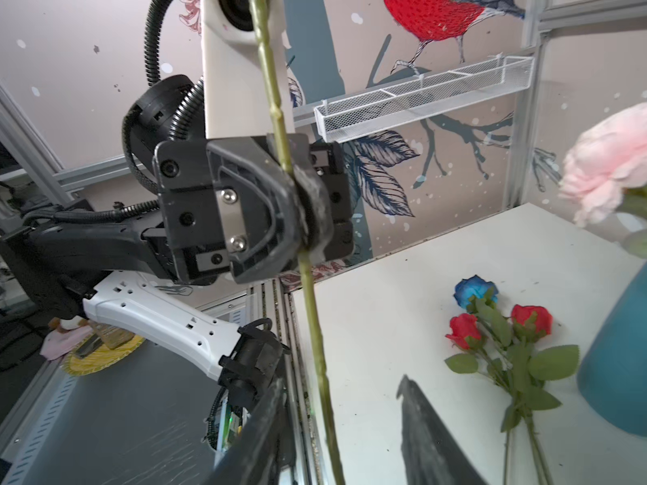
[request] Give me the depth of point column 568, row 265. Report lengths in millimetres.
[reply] 537 mm
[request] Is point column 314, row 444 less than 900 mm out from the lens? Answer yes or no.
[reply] yes
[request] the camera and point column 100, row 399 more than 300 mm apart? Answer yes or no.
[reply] yes
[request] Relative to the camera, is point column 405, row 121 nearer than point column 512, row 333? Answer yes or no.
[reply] no
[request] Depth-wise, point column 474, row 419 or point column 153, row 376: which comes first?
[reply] point column 474, row 419
